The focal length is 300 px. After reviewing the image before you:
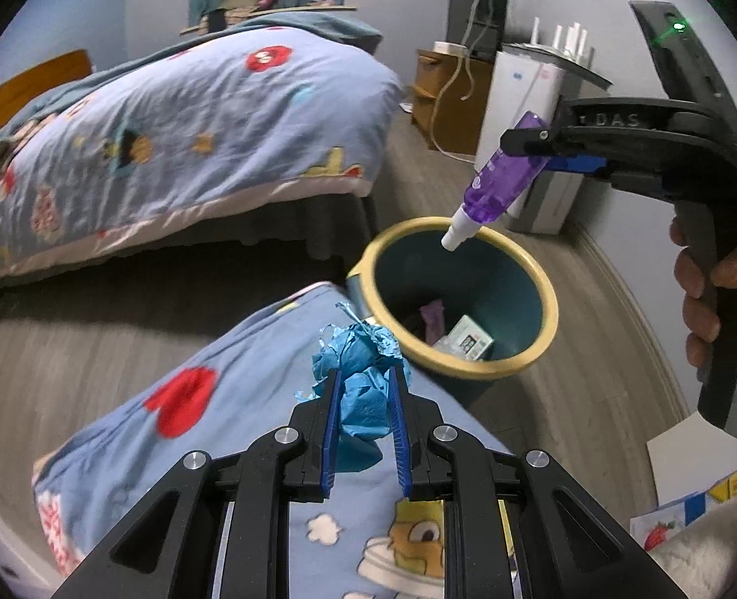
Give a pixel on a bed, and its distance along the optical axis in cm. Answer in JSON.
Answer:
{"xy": [170, 129], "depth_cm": 38.0}

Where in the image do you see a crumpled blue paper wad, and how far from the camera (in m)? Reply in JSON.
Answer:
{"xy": [360, 371], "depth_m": 0.128}

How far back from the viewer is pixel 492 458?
0.068m

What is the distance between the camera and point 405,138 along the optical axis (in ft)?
4.685

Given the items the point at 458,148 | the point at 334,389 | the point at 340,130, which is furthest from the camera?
the point at 458,148

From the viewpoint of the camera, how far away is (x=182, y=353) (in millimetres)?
553

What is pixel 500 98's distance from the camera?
2.636ft

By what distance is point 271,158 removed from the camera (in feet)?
1.183

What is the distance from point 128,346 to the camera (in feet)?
1.787

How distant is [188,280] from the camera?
0.682m

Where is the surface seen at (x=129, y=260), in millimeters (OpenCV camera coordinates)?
(-733, -121, 714)

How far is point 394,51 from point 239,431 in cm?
309.3

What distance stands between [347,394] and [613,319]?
3.057ft

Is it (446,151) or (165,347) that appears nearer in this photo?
(165,347)

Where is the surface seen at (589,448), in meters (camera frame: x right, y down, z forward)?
(0.457, 0.307, 0.449)

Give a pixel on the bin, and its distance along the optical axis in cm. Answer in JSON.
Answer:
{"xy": [548, 302], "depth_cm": 34.7}

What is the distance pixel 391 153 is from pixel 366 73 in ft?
3.227

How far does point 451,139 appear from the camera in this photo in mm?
1273

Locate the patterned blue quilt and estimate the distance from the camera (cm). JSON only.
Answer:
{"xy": [249, 386], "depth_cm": 28.1}

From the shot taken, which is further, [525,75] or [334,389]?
[525,75]

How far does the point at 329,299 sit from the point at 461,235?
7.46 inches
